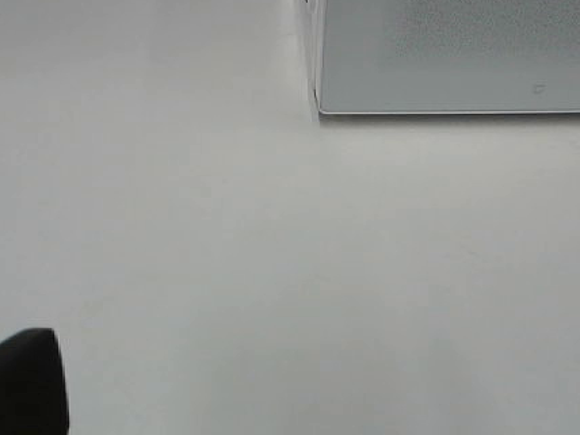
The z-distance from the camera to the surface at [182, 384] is 16 inches.
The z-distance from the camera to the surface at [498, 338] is 16 inches.
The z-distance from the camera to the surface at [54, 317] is 17 inches.
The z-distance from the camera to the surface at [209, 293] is 17 inches.
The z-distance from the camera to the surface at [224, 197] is 19 inches.
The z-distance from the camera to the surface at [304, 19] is 25 inches.
